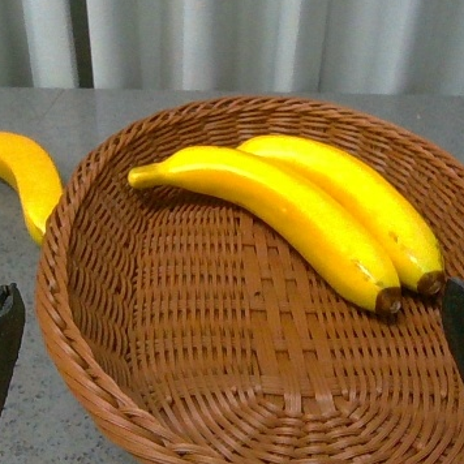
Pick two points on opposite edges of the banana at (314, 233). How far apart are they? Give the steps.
Actual size ≈ 16.8 cm
Edges: (169, 156), (396, 276)
Size in pixels = √((396 - 169)² + (276 - 156)²) = 257 px
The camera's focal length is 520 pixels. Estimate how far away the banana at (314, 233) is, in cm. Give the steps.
Distance = focal length · actual size / size in pixels = 520 · 16.8 / 257 = 34.0 cm
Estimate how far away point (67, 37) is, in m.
0.632
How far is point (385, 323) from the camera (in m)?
0.291
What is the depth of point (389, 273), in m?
0.287
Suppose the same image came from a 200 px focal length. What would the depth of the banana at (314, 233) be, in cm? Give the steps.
Distance = focal length · actual size / size in pixels = 200 · 16.8 / 257 = 13.1 cm
